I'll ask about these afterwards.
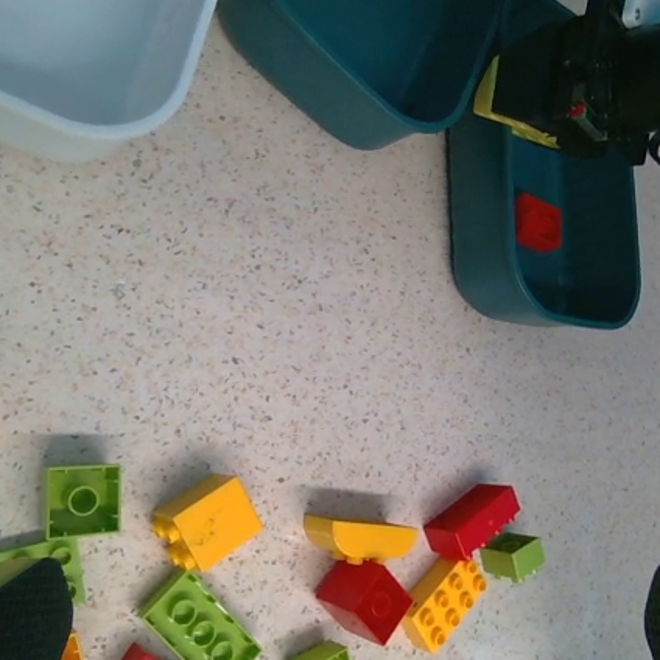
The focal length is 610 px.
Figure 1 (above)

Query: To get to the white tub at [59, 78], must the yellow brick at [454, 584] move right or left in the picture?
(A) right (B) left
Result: B
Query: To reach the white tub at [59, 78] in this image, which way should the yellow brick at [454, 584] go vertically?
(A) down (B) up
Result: B
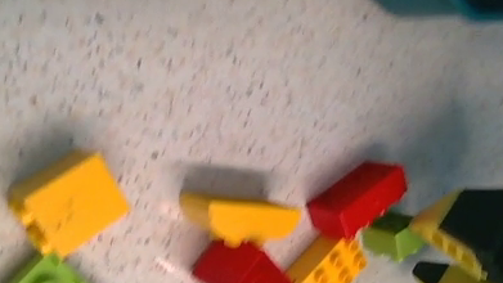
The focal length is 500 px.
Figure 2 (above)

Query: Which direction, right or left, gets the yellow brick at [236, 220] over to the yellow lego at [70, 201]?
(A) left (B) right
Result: A
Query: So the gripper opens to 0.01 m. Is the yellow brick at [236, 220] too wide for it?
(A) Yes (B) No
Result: A
